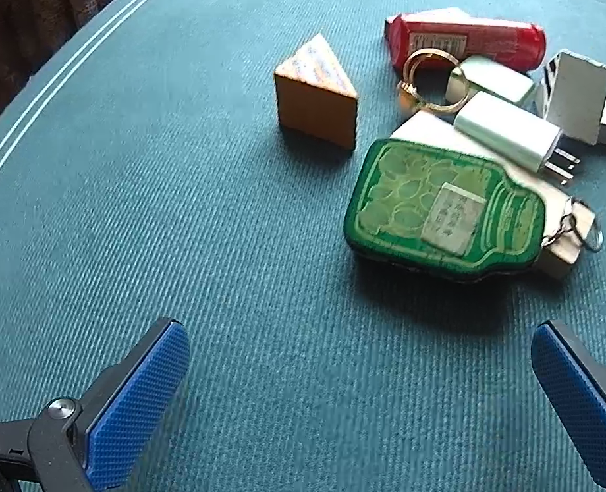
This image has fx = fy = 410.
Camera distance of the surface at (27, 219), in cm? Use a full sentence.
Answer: The surface at (27, 219) has a depth from the camera of 17 cm.
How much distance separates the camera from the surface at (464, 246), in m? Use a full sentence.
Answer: The surface at (464, 246) has a depth from the camera of 0.12 m.
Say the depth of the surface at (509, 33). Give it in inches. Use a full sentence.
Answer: From the lens, the surface at (509, 33) is about 7 in away.
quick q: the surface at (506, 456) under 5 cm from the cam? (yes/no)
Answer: No.
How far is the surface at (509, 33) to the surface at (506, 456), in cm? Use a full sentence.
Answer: The estimated distance from the surface at (506, 456) to the surface at (509, 33) is 20 cm.
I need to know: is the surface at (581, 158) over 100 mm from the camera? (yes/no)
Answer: Yes.
